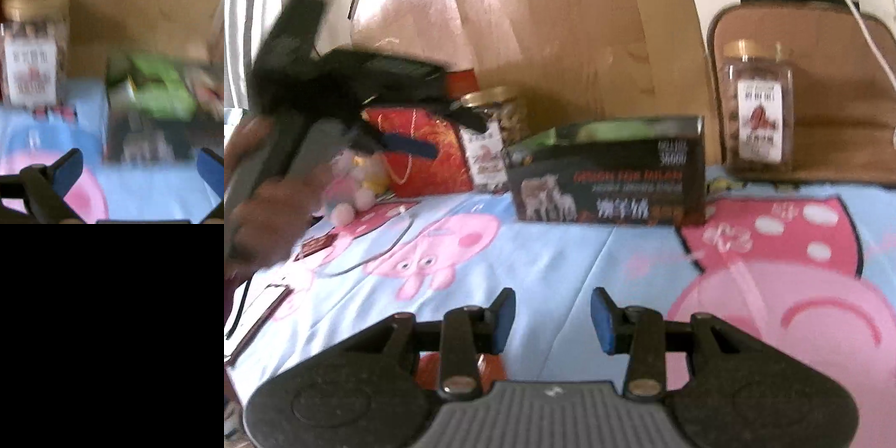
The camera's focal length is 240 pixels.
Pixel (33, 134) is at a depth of 29.1 cm.
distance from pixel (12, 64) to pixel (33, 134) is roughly 9.0 cm
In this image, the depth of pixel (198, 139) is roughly 25.2 cm.
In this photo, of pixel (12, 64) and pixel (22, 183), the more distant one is pixel (12, 64).
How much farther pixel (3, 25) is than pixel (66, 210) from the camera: 17.8 cm.
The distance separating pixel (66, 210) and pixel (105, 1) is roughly 36.9 cm.
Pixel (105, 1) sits 37.2 cm from the camera.
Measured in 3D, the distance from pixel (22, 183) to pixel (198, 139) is 20.9 cm.
